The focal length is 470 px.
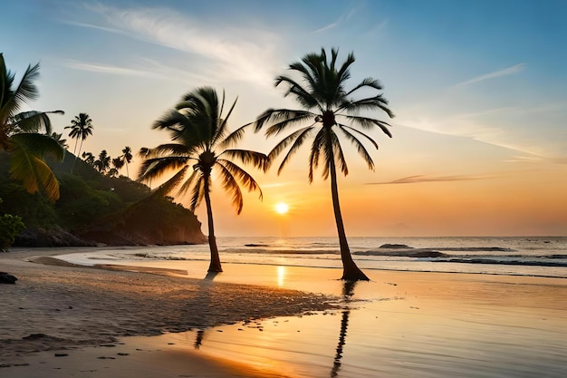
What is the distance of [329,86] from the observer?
23953 millimetres

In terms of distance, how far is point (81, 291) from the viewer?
1218 centimetres

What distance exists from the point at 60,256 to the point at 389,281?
26.7 m

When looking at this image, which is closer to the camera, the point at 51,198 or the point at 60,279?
the point at 60,279

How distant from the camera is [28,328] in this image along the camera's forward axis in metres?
6.98

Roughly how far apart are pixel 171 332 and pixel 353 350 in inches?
119

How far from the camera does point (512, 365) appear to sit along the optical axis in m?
6.42

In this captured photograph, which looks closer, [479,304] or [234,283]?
[479,304]

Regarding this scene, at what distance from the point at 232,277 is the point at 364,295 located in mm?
8461

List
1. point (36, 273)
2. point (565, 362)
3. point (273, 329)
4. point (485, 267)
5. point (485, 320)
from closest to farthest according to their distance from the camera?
point (565, 362) < point (273, 329) < point (485, 320) < point (36, 273) < point (485, 267)

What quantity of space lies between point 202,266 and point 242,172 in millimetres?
8590

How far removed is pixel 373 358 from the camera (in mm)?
6527

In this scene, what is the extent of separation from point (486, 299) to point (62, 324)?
1254cm

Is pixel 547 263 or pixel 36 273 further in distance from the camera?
pixel 547 263

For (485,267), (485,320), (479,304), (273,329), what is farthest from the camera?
(485,267)

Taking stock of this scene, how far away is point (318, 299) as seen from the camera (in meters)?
14.0

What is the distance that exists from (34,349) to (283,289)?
11.5 metres

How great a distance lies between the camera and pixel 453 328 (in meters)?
9.39

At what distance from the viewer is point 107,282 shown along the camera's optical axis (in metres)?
15.5

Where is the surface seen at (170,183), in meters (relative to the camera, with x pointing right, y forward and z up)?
(-6.38, 26.52, 0.31)

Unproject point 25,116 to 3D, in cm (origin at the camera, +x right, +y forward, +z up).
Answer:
(-1106, 2011, 311)

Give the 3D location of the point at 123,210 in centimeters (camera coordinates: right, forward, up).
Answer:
(-887, 2598, -121)

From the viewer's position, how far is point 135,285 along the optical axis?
1527cm
